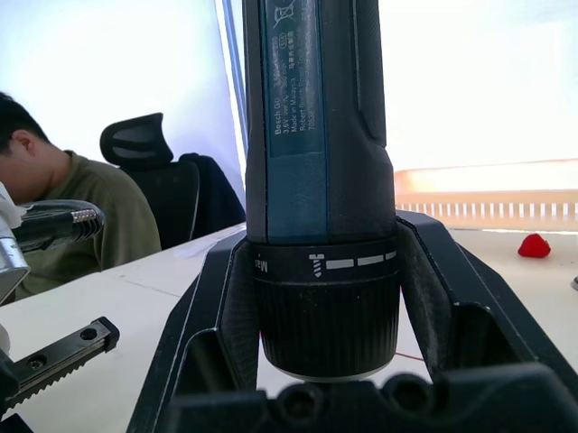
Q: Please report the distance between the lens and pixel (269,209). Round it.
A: ~8 cm.
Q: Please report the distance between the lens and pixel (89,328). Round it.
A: ~14 cm.
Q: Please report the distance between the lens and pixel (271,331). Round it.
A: ~9 cm.
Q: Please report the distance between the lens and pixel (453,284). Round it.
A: ~6 cm.
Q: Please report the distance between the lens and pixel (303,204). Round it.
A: ~8 cm.
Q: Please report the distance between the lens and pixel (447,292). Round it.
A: ~6 cm.
